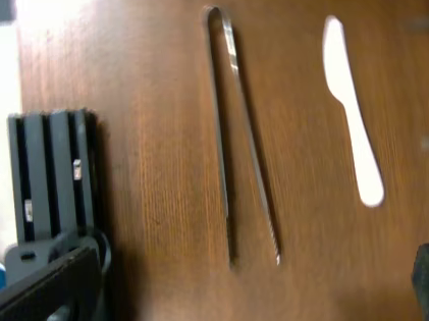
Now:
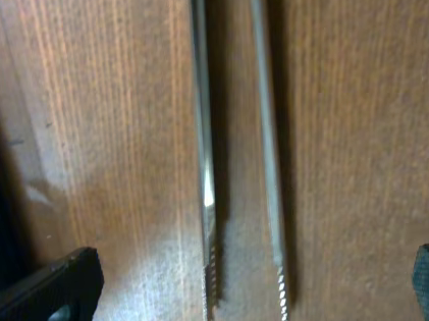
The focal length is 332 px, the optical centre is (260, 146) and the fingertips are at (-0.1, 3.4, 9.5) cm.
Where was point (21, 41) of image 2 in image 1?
[130, 113]
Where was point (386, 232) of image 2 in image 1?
[319, 191]
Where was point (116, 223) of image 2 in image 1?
[169, 210]
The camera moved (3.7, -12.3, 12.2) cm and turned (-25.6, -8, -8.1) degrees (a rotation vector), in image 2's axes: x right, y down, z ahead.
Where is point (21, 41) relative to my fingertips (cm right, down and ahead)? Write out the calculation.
Same point in image 1: (130, 113)
Lens distortion: small
With the camera's turn undone = (130, 113) rotated by (25.6, 8, 8.1) degrees = (182, -68)
Parallax in x = 182 - 21 = 161 px
Pixels from centre = 182 - 260 = -78 px
Depth = (focal length * move right - pixels from centre * move ahead) / parallax = (332 * 3.7 - (-78) * 12.2) / 161 = (1228.4 - (-951.6)) / 161 = 2180 / 161 = 13.5 cm
Right of the camera = (x - centre x) * depth / focal length = (21 - 260) * 13.5 / 332 = -9.7 cm
Down from the camera = (y - centre y) * depth / focal length = (41 - 146) * 13.5 / 332 = -4.3 cm
Offset = (right, down, depth) - fingertips = (-9.7, -4.3, 13.5) - (-0.1, 3.4, 9.5) = (-9.6, -7.7, 4.0) cm
Is that point where the fingertips would close? no
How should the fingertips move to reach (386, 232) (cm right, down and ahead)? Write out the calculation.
Same point in image 1: (319, 191)
Lens distortion: small
With the camera's turn undone = (319, 191) rotated by (25.6, 8, 8.1) degrees = (376, 50)
Parallax in y = 50 - 232 = -182 px
Pixels from centre = 50 - 146 = -96 px
Depth = (focal length * move down - pixels from centre * move ahead) / parallax = (332 * (-12.3) - (-96) * 12.2) / (-182) = (-4083.6 - (-1171.2)) / (-182) = -2912.4 / (-182) = 16.0 cm
Right of the camera = (x - centre x) * depth / focal length = (386 - 260) * 16.0 / 332 = 6.1 cm
Down from the camera = (y - centre y) * depth / focal length = (232 - 146) * 16.0 / 332 = 4.1 cm
Offset = (right, down, depth) - fingertips = (6.1, 4.1, 16.0) - (-0.1, 3.4, 9.5) = (6.2, 0.7, 6.5) cm
Is that point where the fingertips would close? no
